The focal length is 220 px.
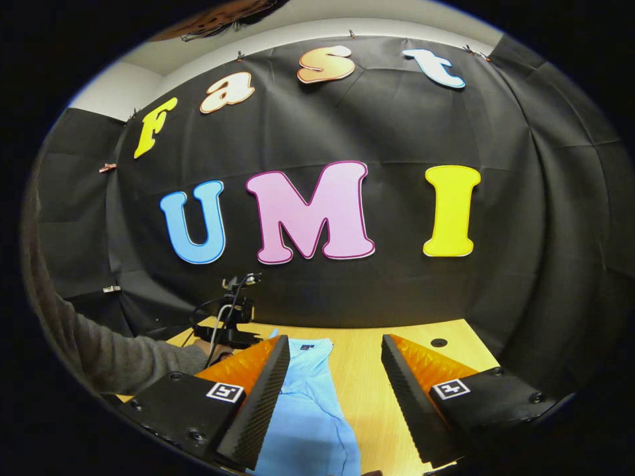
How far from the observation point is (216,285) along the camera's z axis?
0.71 metres

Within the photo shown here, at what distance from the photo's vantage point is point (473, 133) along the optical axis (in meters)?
0.44

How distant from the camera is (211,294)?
0.73 meters

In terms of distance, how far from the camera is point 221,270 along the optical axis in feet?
2.27

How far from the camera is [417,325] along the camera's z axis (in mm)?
642

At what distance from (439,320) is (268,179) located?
0.79 meters

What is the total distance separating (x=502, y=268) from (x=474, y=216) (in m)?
0.25

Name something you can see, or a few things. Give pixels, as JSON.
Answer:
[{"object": "shirt", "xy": [304, 410]}]

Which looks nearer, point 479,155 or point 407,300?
point 479,155

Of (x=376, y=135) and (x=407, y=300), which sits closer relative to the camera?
(x=376, y=135)

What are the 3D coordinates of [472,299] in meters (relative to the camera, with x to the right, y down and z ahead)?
(0.541, 0.242, 0.566)

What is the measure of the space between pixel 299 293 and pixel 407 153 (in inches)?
23.27

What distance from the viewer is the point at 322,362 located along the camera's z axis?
51.3cm

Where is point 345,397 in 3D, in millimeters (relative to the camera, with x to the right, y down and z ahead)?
(57, 419, 352)

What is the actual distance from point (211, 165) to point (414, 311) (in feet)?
2.89

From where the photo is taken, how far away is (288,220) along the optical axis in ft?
1.96

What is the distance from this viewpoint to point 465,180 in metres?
0.47

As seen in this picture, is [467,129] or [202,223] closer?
[467,129]
